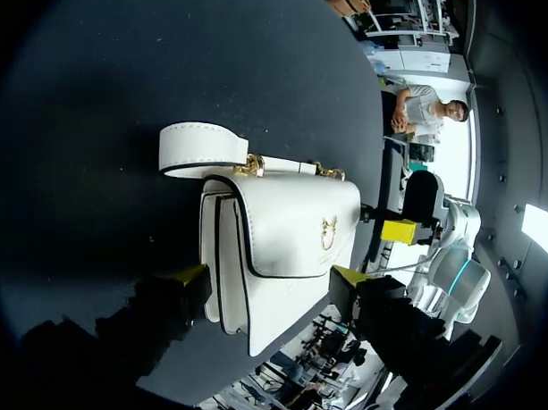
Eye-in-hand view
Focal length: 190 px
(1) Camera-to-white bag near 283,232 range (centimeters)?
Solution: Roughly 11.4 cm
(2) Depth of the looped strap near 203,150 from the viewer (centimeters)?
Solution: Roughly 7.7 cm
(3) How far is the point at 356,299 from me, looking through this camera (centimeters)?
Solution: Roughly 7.5 cm
(4) what's the gap in depth from the point at 317,124 to the point at 307,332
Give it in centimeters.
Solution: Roughly 258.8 cm
(5) Looking at this photo, what's the depth of the point at 349,164 (centimeters)?
Solution: Roughly 33.1 cm
(6) Depth of the point at 265,235 from the viewer (centimeters)?
Solution: Roughly 10.2 cm
(7) Estimate the distance from the camera to the point at 355,306. Give it in centimeters.
Solution: Roughly 7.5 cm
